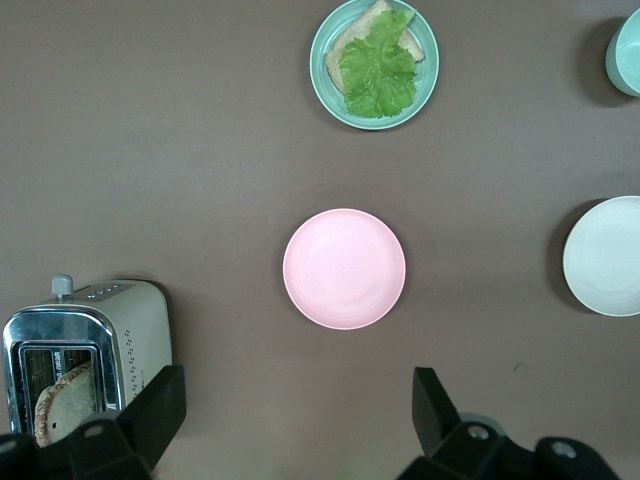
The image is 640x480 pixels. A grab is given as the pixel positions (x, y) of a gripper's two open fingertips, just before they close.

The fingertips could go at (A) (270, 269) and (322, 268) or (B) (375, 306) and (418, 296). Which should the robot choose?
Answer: A

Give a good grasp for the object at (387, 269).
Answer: [[364, 263], [407, 251]]

